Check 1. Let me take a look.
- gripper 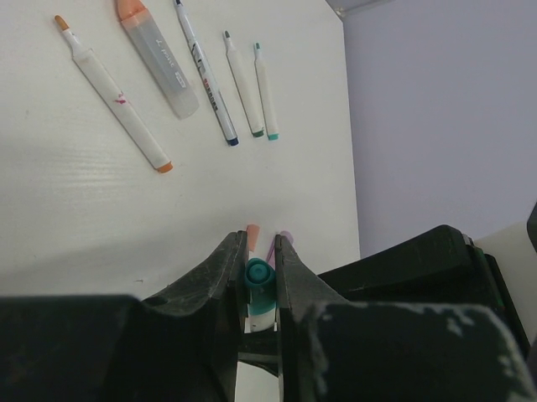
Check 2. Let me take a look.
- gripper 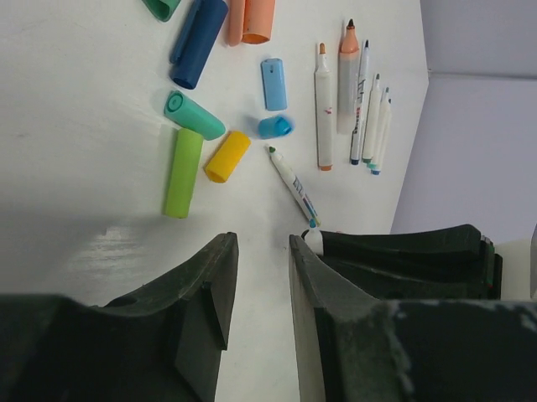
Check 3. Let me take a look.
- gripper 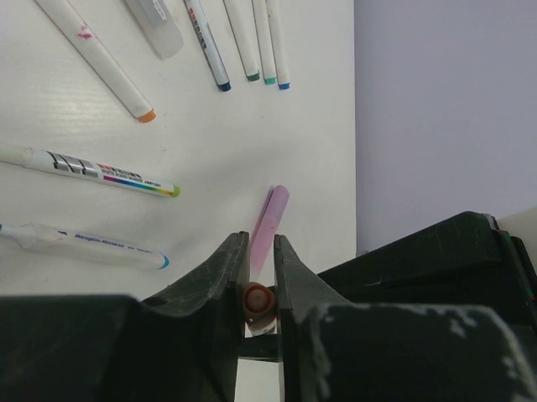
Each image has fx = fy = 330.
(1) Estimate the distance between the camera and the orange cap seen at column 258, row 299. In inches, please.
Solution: approx. 4.4 in
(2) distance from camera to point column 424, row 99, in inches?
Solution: approx. 26.3 in
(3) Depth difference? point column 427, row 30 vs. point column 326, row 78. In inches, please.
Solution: approx. 4.3 in
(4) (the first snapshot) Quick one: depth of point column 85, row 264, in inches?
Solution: approx. 7.7 in
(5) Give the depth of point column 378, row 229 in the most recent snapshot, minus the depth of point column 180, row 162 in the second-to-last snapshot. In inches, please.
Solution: 24.7 in
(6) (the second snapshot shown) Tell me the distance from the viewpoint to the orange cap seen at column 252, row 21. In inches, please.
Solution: approx. 6.1 in
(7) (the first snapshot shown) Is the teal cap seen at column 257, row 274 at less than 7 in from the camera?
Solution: yes
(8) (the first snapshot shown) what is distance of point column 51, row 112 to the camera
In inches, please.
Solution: approx. 7.1 in
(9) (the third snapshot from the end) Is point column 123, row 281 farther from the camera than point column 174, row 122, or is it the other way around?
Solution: point column 174, row 122
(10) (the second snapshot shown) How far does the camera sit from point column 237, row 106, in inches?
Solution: approx. 7.4 in
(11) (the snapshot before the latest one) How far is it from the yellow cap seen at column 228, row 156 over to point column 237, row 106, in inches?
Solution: approx. 1.2 in
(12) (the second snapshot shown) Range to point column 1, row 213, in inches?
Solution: approx. 4.0 in
